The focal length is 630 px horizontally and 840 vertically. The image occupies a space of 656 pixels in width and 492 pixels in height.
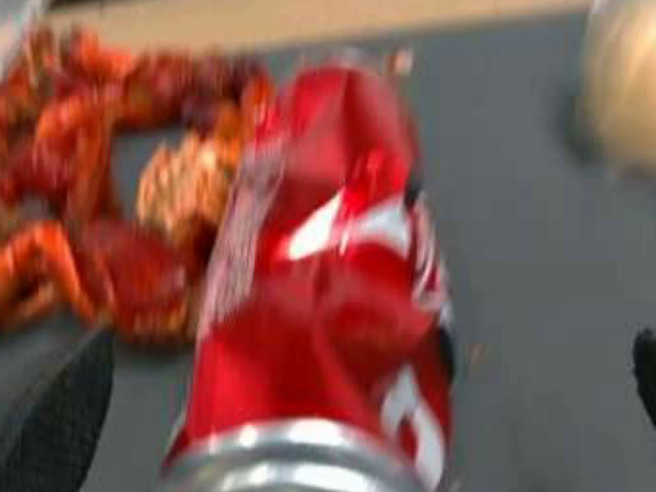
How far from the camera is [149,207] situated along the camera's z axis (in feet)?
0.691

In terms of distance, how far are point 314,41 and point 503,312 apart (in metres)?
0.234

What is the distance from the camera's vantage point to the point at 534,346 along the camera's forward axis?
0.180 meters

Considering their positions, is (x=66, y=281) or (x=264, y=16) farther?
(x=264, y=16)

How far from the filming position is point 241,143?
0.239 metres

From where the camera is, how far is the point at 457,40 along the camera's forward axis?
1.189ft

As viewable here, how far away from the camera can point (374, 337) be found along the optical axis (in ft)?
0.401

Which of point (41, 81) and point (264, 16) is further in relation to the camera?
point (264, 16)

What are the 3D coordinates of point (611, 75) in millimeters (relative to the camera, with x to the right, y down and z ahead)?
(105, -47, 238)

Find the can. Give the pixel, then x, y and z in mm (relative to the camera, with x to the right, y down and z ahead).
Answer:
(317, 364), at (-2, 15, 105)

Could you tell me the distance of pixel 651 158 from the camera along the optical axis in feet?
0.758

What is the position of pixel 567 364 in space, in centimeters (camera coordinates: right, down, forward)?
(6.7, 2.5, 17.3)

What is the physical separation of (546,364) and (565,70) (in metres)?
0.176

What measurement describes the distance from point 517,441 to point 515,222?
0.084 metres

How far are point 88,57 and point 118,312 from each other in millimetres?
190

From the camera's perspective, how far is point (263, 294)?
0.120 m

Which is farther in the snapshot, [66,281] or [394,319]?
[66,281]

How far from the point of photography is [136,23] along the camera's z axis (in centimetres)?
47.1
